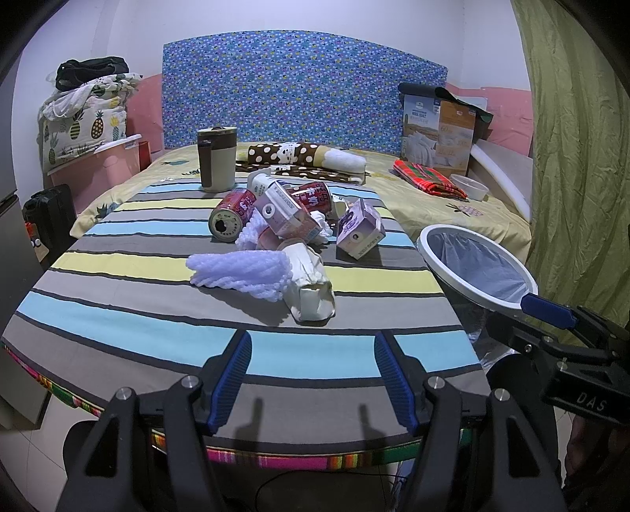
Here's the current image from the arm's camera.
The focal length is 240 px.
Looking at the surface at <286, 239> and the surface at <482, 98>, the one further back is the surface at <482, 98>.
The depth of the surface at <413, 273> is 29.1 centimeters.
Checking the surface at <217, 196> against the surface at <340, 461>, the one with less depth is the surface at <340, 461>.
